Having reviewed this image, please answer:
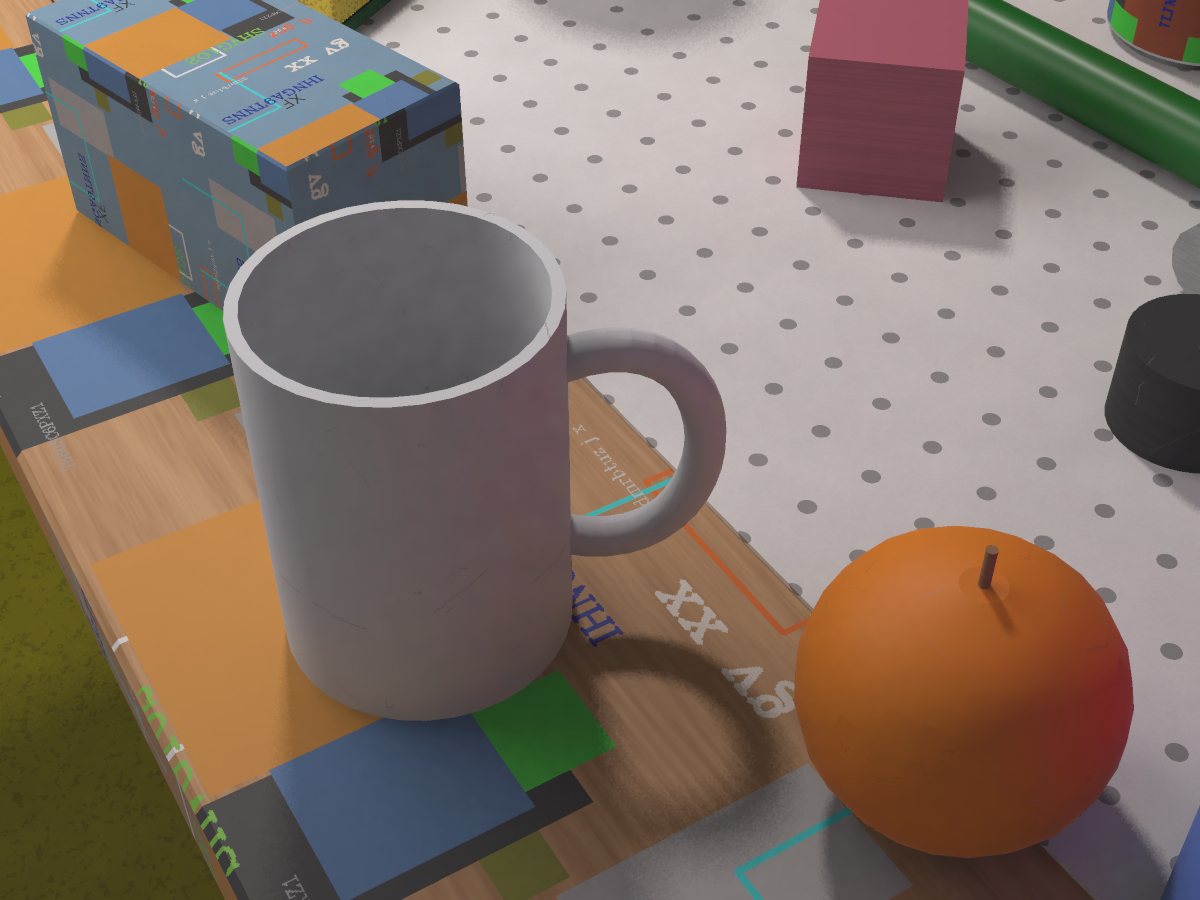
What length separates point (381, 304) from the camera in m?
0.385

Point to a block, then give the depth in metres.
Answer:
[883, 97], 0.520 metres

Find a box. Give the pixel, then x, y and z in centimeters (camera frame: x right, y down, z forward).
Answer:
(236, 124), at (-10.0, -9.0, 44.4)

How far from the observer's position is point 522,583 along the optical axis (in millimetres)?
367

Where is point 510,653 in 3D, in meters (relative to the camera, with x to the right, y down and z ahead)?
(-0.021, 0.048, 0.379)

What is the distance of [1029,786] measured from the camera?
1.035 ft

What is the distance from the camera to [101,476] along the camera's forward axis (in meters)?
0.446

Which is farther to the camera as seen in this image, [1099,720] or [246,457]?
[246,457]

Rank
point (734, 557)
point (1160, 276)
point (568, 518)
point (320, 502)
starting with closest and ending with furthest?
point (320, 502)
point (568, 518)
point (734, 557)
point (1160, 276)

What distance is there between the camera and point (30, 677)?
4.801 feet

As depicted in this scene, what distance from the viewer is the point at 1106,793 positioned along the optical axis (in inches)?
14.41

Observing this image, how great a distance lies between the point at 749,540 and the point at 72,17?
26.1cm

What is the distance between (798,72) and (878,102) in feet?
0.298

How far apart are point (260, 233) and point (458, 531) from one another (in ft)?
0.500

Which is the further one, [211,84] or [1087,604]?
[211,84]

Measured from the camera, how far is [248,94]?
456 millimetres

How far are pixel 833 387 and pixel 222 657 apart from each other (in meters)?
0.190

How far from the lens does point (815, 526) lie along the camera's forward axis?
0.429 meters

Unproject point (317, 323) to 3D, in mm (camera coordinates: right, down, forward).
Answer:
(-66, -30, 379)
